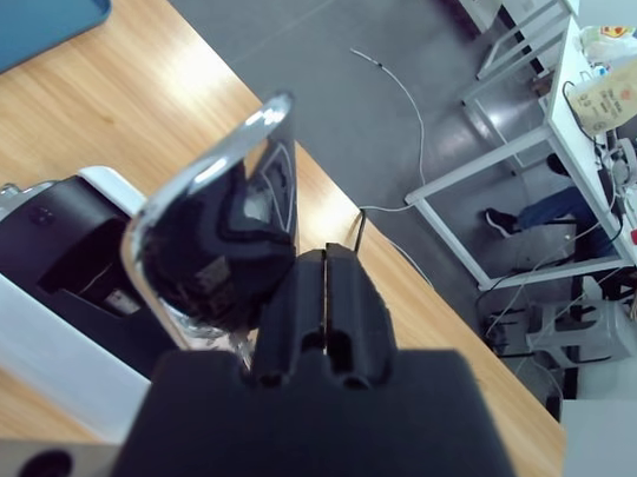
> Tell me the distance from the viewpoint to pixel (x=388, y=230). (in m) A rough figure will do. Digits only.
1.8
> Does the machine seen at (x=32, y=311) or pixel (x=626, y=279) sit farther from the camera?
pixel (x=626, y=279)
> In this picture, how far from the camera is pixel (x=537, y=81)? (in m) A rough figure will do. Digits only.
3.6
